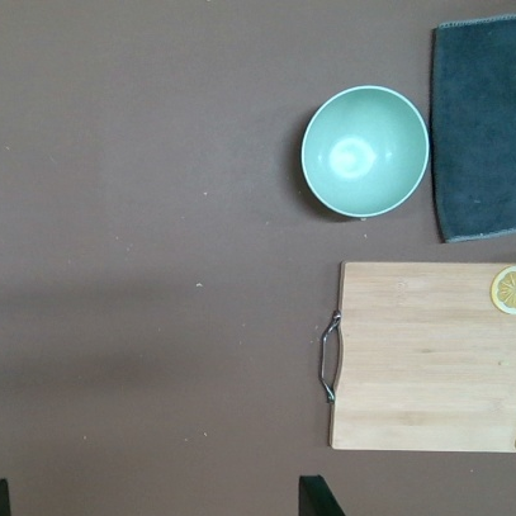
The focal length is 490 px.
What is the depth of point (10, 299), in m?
0.60
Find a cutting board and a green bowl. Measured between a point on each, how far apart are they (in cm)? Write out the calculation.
Cutting board: at (436, 367), depth ≈ 59.6 cm
Green bowl: at (367, 142), depth ≈ 54.2 cm
Offset in the image plane ≈ 27.7 cm
Depth offset = 59.6 - 54.2 = 5.4 cm
Straight-line distance = √(offset in the image plane² + depth offset²) = √(27.7² + 5.4²) = 28.2 cm
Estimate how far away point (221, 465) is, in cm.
63.5
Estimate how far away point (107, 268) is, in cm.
59.0
